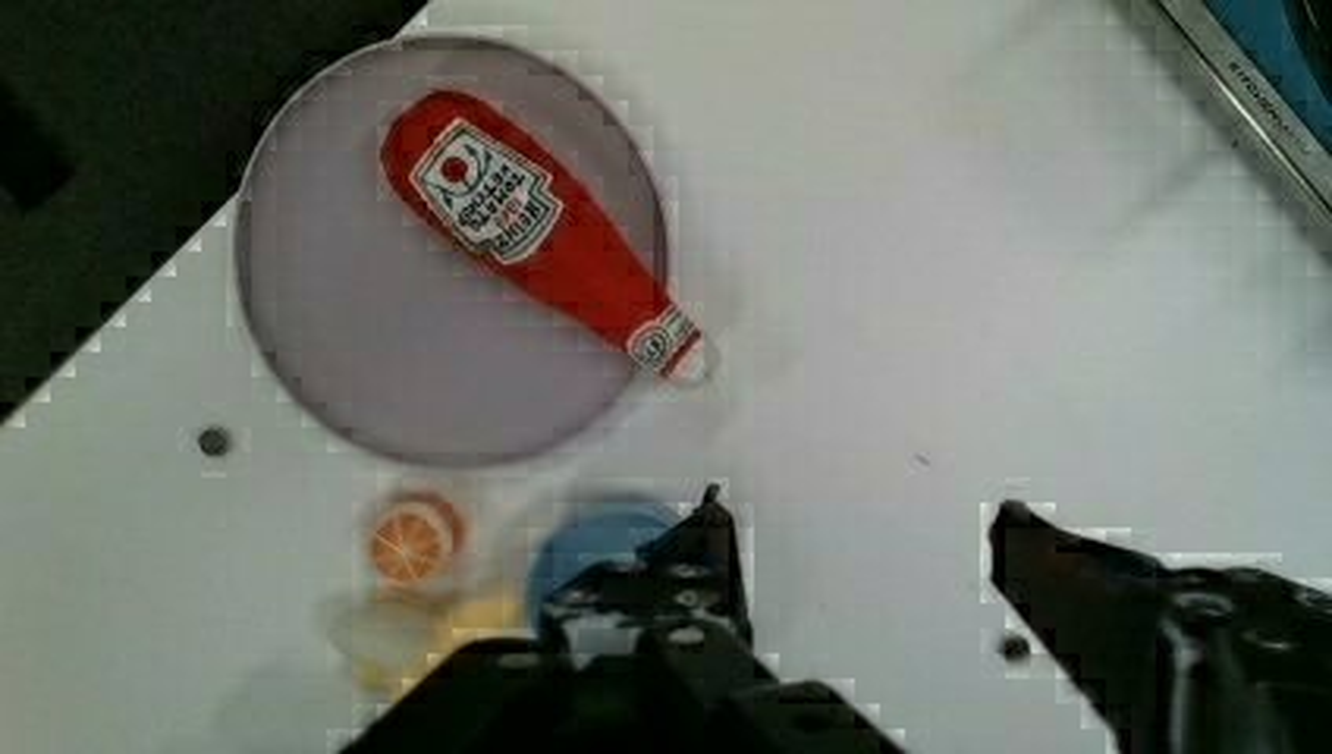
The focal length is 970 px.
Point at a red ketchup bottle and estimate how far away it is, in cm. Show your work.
Position in the image: (472, 174)
Edge pixels: (400, 116), (711, 365)
Apparent size = sqrt((711 - 400)^2 + (365 - 116)^2) = 398 px
Actual size ≈ 21.6 cm
Distance from the camera = focal length * actual size / apparent size = 970 * 21.6 / 398 = 52.6 cm
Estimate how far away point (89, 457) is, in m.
0.54
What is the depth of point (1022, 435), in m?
0.57
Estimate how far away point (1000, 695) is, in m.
0.56
